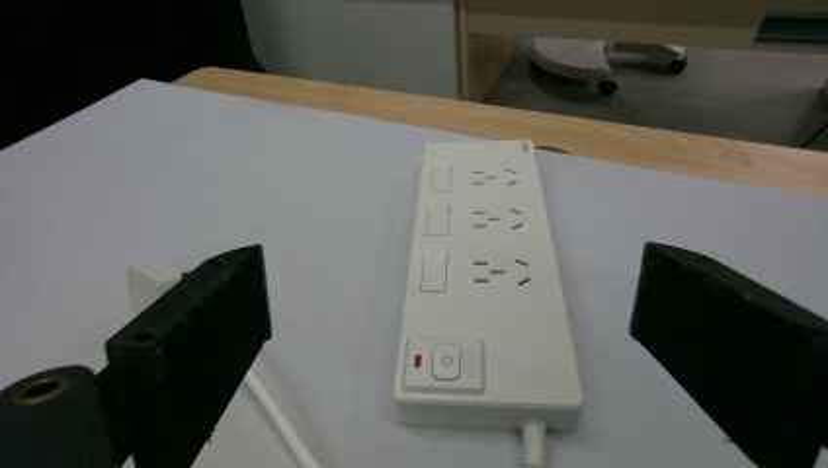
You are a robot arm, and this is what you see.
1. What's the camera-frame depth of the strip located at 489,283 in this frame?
Depth: 23.3 cm.
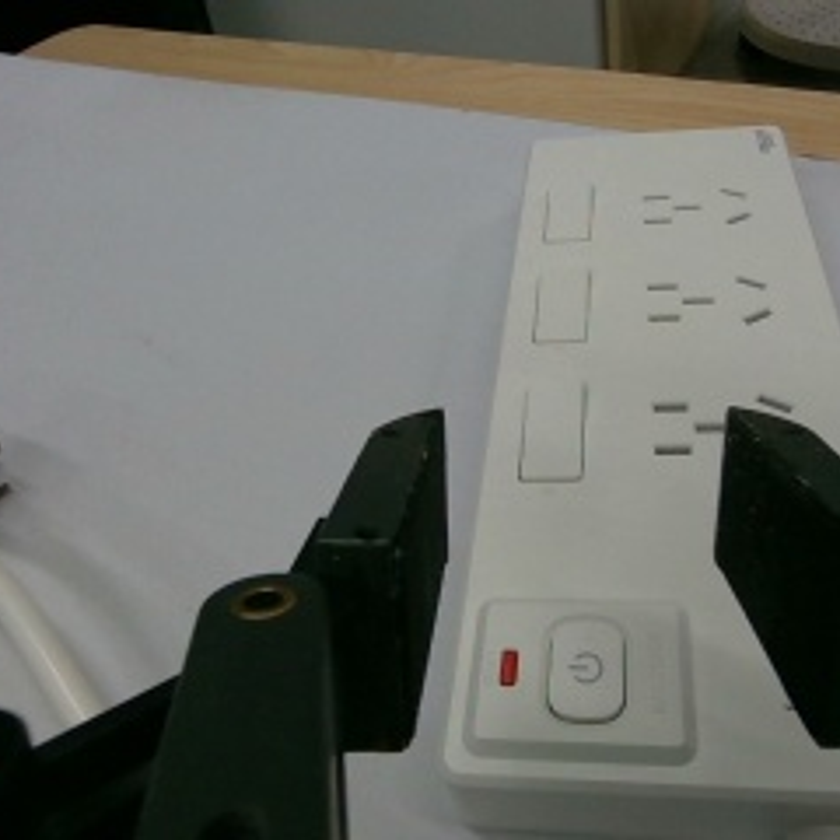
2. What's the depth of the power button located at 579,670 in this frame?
Depth: 13.3 cm.
